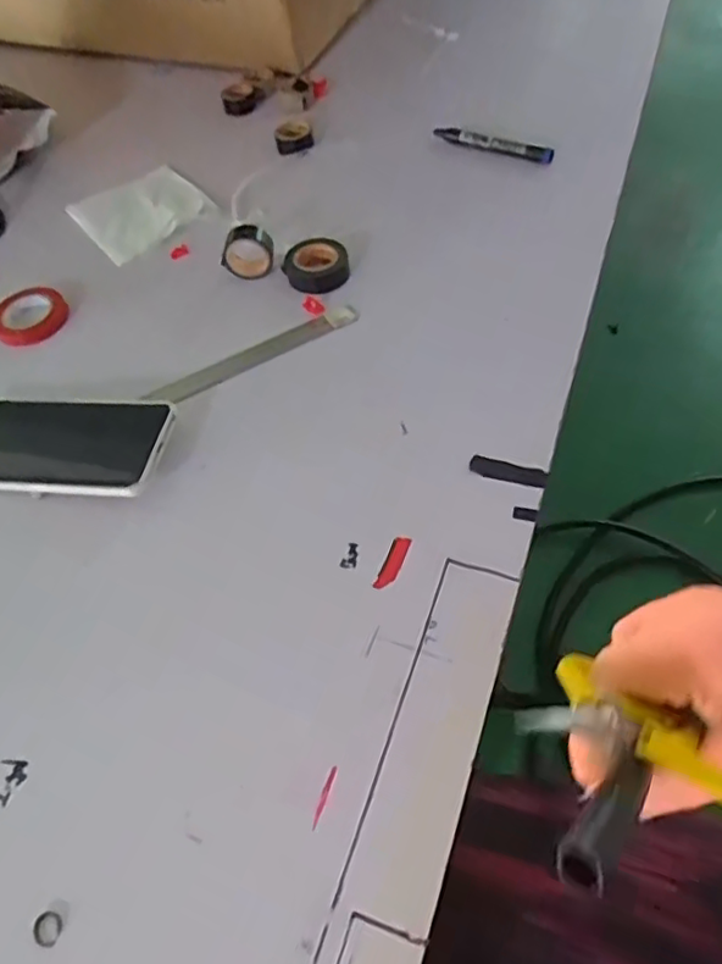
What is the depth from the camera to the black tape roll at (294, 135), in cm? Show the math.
Edges: (274, 137), (314, 137)
Real size parallel to the image plane ≈ 4.0 cm
Size in pixels = 314 - 274 = 40 px
Focal length ≈ 710 px
Distance = focal length · real size / size in pixels = 710 · 4.0 / 40 = 71.0 cm
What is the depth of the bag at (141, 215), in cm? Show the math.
Edges: (91, 240), (195, 184)
Real size parallel to the image plane ≈ 11.3 cm
Size in pixels = √((195 - 91)² + (240 - 184)²) = 118 px
Distance = focal length · real size / size in pixels = 710 · 11.3 / 118 = 68.0 cm
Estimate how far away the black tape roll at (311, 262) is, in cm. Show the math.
Edges: (281, 266), (349, 266)
Real size parallel to the image plane ≈ 5.7 cm
Size in pixels = 349 - 281 = 68 px
Distance = focal length · real size / size in pixels = 710 · 5.7 / 68 = 59.5 cm
